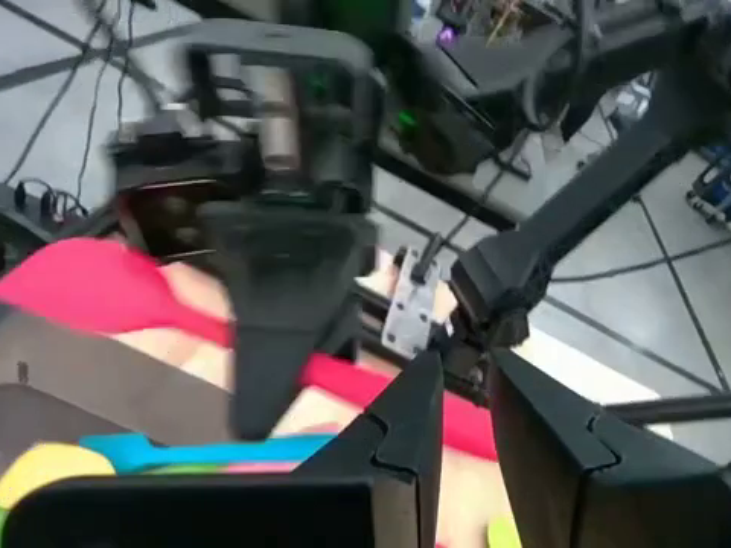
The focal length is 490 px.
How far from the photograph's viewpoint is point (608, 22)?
30.2 centimetres

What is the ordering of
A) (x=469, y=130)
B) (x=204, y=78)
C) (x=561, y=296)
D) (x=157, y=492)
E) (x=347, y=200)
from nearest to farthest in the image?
1. (x=157, y=492)
2. (x=204, y=78)
3. (x=347, y=200)
4. (x=469, y=130)
5. (x=561, y=296)

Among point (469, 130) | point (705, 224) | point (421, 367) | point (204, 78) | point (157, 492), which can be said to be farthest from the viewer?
point (705, 224)

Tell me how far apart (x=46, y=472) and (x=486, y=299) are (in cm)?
34.5

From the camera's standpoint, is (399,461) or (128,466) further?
(128,466)

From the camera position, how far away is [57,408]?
1.187ft

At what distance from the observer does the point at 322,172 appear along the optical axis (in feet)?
0.588

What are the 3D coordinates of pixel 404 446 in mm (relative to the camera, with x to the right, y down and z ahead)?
(5, 23, 64)

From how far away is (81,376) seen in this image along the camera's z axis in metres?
0.355

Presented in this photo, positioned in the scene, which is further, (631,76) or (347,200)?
(631,76)

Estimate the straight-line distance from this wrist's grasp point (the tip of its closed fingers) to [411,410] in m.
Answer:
0.036

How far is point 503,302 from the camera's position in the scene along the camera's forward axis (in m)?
0.449

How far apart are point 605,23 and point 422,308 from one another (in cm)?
34.5

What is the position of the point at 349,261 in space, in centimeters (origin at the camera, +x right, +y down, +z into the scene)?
(-0.5, -0.5, 17.9)

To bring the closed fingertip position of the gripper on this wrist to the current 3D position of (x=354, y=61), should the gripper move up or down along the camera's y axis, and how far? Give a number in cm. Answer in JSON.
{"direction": "up", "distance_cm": 8.9}

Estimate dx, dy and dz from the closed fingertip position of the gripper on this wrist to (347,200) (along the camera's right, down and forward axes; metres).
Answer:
(-0.027, -0.047, 0.074)

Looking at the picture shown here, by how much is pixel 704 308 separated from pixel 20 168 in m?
3.854

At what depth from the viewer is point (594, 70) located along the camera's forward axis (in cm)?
29.5

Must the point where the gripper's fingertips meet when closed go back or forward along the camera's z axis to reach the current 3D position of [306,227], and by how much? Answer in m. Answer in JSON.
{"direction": "forward", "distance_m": 0.074}

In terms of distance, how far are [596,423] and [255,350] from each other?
119 mm

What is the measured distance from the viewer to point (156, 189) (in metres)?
0.203

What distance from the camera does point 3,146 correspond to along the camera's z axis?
1.731m

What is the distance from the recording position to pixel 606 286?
9.347 ft

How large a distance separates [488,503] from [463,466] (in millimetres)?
39

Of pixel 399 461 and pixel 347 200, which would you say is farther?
pixel 347 200

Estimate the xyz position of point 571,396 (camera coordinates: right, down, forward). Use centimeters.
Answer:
(3.3, 2.0, 7.6)

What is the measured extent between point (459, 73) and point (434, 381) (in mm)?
233
